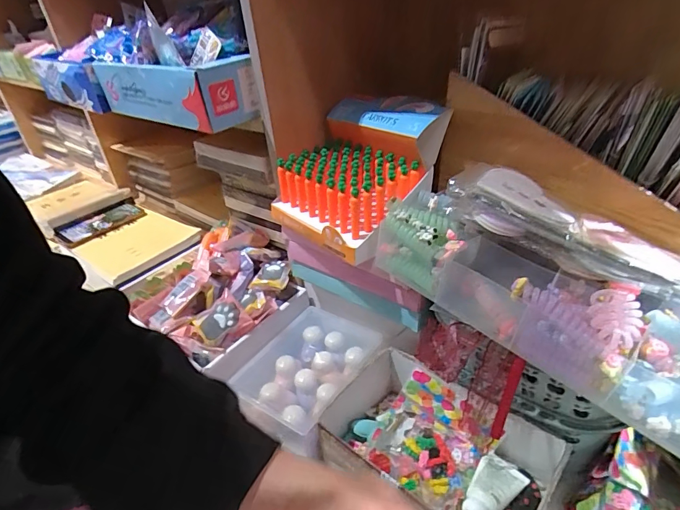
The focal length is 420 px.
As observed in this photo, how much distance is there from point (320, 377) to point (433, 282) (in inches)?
9.40

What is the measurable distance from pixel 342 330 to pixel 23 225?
0.441 metres

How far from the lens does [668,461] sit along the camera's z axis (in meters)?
0.433

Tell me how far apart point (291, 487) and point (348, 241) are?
0.292 m

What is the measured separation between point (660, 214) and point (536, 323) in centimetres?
18.5

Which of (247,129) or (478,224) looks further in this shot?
(247,129)

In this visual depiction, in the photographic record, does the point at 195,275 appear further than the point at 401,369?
Yes

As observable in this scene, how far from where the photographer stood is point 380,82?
91.6 centimetres

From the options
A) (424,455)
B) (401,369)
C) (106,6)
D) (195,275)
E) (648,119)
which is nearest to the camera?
(648,119)

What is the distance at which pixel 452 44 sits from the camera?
0.641 metres

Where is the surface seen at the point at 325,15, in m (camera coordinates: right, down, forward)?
(-0.022, -0.360, 0.636)

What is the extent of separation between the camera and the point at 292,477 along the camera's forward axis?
24.9 cm

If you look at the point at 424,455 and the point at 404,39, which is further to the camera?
the point at 404,39

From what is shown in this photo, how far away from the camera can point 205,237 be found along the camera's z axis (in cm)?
78.3

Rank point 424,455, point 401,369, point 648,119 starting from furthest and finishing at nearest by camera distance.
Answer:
point 401,369 > point 424,455 > point 648,119

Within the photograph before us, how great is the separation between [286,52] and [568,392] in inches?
20.80

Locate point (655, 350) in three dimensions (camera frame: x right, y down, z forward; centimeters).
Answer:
(27.0, 8.1, 36.1)

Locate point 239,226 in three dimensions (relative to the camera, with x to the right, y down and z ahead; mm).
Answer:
(-173, -48, 727)

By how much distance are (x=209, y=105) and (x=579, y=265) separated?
1.425 ft

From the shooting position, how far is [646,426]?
0.323 m

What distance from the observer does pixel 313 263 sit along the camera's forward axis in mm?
585

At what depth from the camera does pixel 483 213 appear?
0.401 m

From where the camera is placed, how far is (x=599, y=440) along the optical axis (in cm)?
45.3
